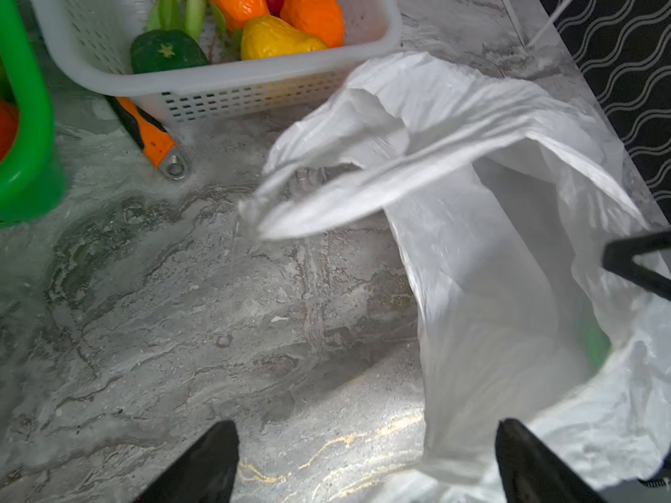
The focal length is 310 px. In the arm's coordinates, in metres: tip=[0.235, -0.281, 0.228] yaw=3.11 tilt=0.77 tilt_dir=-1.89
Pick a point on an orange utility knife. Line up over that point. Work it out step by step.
Orange utility knife: pixel (149, 135)
Going straight down, the gripper lands at: (305, 380)
Gap right in the image: about -0.156 m
Gap up in the image: about 0.206 m
Image right, in the arm's axes = (cos(yaw), sin(yaw)) = (cos(3.11), sin(3.11)) = (-1.000, 0.032)
Image up, in the arm's axes = (-sin(yaw), cos(yaw)) = (-0.032, -1.000)
Move = gap right * image right + gap up * image up = -0.156 * (-1.000, 0.032) + 0.206 * (-0.032, -1.000) = (0.149, -0.211) m
Target = tip + move = (0.235, -0.281) + (0.149, -0.211) = (0.384, -0.492) m
Length of the move = sqrt(0.149^2 + (-0.211)^2) = 0.258 m
Lined up before moving (within 0.02 m)? 0.258 >= 0.02, so no
